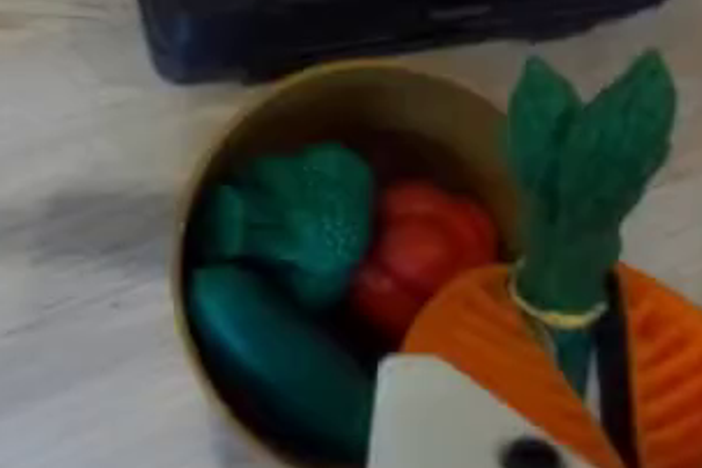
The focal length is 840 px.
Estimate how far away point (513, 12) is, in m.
0.34
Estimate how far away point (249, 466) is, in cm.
34.2
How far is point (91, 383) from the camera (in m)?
0.33
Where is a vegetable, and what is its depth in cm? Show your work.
Location: (439, 235)
Opposite edges: (350, 299), (469, 200)
Apparent span = sqrt((469 - 350)^2 + (299 - 200)^2) = 155 px
Real span ≈ 5.8 cm
Depth = focal length * real span / apparent span = 840 * 5.8 / 155 = 31.4 cm
